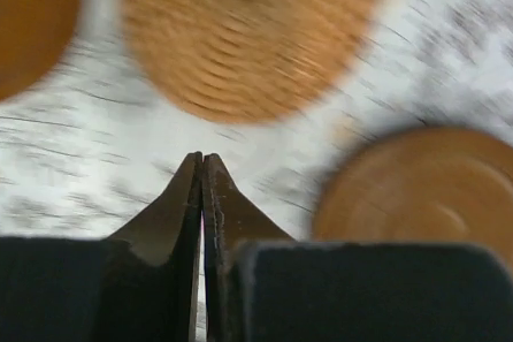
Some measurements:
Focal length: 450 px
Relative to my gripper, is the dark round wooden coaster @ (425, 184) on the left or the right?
right

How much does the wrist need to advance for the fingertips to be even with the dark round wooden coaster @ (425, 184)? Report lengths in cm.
2.1 centimetres

